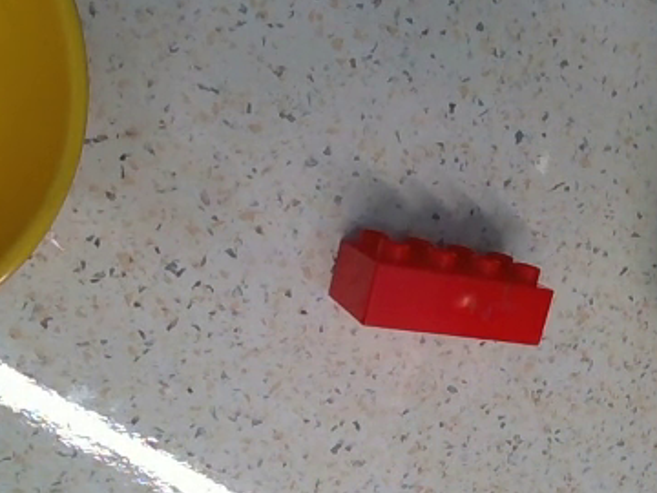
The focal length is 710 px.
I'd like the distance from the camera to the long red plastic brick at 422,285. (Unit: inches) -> 8.2
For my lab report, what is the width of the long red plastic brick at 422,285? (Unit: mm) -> 25
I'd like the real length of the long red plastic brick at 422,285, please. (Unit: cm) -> 6.9
